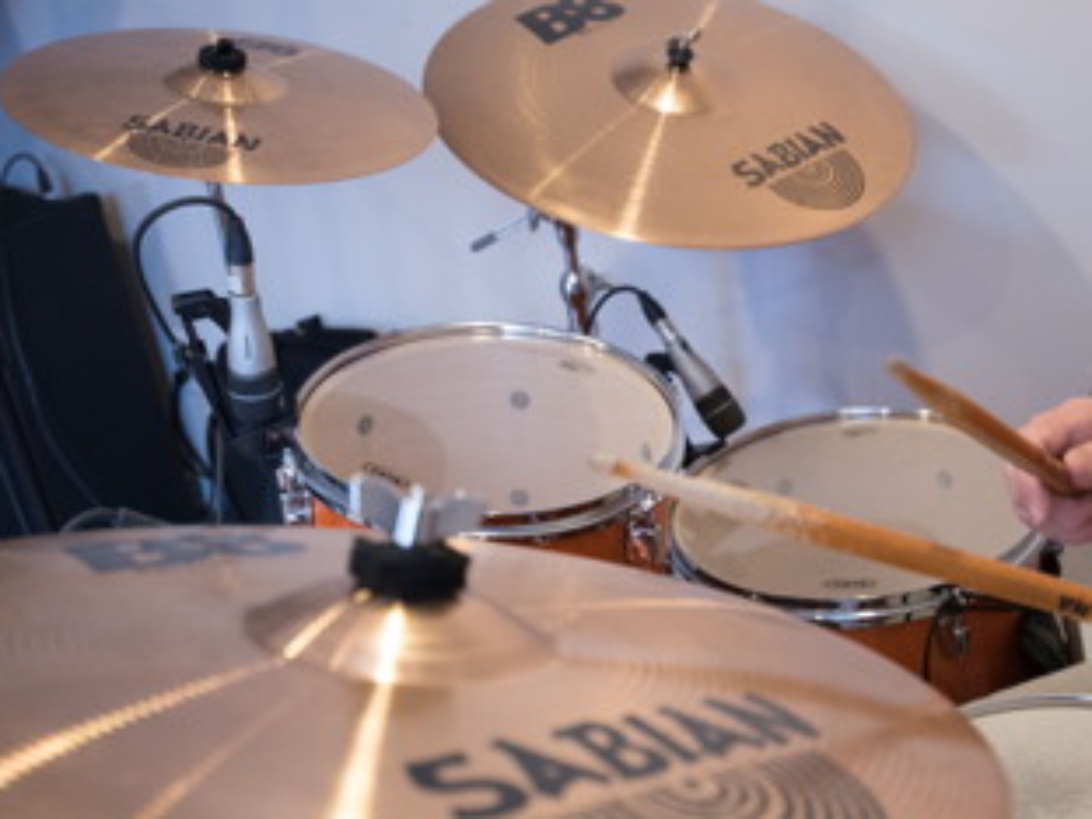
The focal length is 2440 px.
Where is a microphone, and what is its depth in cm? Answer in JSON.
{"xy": [246, 341], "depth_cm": 177.3}
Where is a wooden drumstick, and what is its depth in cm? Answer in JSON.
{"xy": [943, 561], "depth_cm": 103.3}
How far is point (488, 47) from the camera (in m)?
1.745
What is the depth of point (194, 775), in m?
0.905
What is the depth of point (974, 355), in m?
1.983
